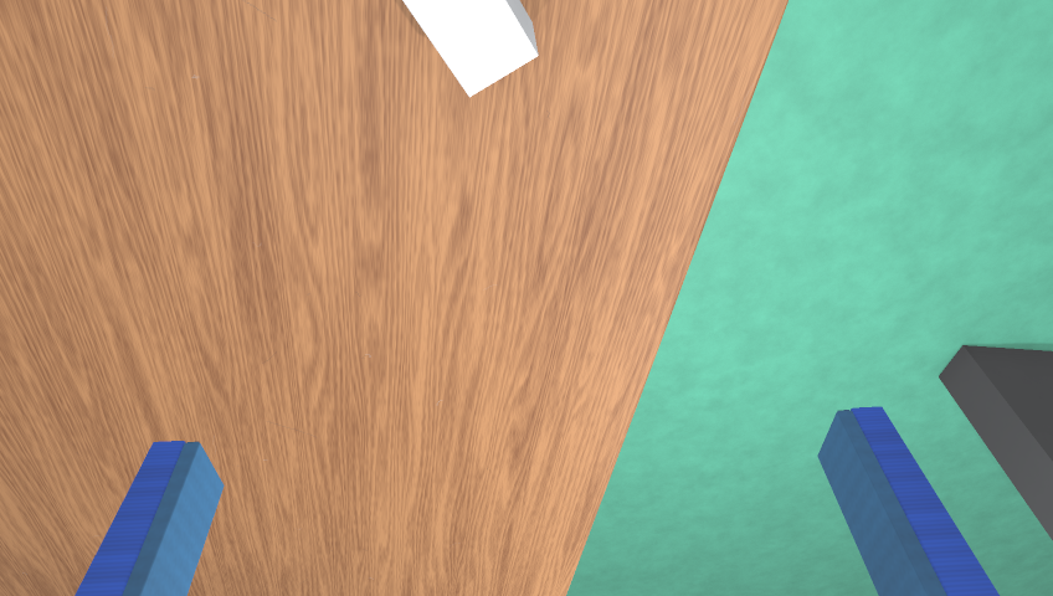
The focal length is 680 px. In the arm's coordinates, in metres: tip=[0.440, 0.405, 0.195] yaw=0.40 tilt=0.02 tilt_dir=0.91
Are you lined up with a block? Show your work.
Block: at (477, 37)
Going straight down, the gripper lands at: (494, 1)
Gap right in the image ≈ -0.008 m
Gap up in the image ≈ -0.015 m
Image right, in the arm's axes = (cos(yaw), sin(yaw)) = (cos(0.40), sin(0.40)) = (0.921, 0.389)
Image up, in the arm's axes = (-sin(yaw), cos(yaw)) = (-0.389, 0.921)
Move = gap right * image right + gap up * image up = -0.008 * (0.921, 0.389) + (-0.015) * (-0.389, 0.921) = (-0.002, -0.017) m
Target = tip + move = (0.440, 0.405) + (-0.002, -0.017) = (0.438, 0.388) m
Distance to move = sqrt((-0.002)^2 + (-0.017)^2) = 0.017 m
Lined up (within 0.02 m)? 0.017 < 0.02, so yes
